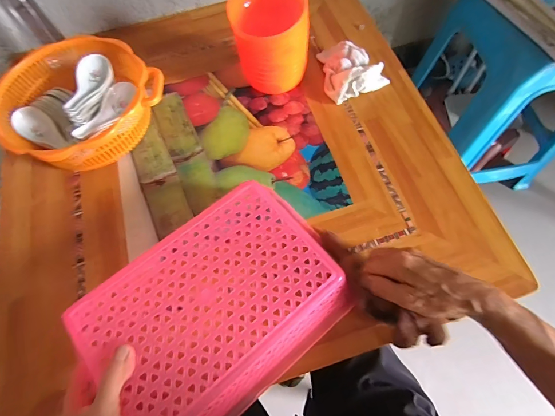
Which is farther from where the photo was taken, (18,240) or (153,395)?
(18,240)

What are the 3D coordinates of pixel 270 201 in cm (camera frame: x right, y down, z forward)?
(-0.8, -0.8, 37.9)

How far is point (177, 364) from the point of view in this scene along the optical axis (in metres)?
0.307

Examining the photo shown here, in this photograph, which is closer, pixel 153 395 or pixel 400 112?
pixel 153 395

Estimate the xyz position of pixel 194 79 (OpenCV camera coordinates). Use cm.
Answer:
(-14.5, -22.4, 56.1)

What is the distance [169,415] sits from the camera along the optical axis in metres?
0.288

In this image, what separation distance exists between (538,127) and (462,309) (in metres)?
0.904

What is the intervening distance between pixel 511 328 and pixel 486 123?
0.573 metres

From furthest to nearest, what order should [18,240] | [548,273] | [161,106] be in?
1. [548,273]
2. [161,106]
3. [18,240]

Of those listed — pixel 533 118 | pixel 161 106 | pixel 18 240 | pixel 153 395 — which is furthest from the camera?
pixel 533 118

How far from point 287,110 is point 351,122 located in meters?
0.105

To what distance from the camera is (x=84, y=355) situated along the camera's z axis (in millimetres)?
312

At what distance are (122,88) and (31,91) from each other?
15.3 centimetres

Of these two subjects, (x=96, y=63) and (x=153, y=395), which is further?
(x=96, y=63)

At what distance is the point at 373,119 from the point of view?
1.681 ft

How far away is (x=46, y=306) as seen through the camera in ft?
1.379

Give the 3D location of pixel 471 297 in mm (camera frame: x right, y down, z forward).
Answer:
(176, 82, 299)

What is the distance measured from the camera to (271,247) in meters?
0.355

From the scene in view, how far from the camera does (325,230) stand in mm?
437

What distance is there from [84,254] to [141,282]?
15.5 centimetres

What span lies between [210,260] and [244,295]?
0.176 feet

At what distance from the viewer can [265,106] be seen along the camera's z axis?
53.5cm

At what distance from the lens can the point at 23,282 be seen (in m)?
0.421
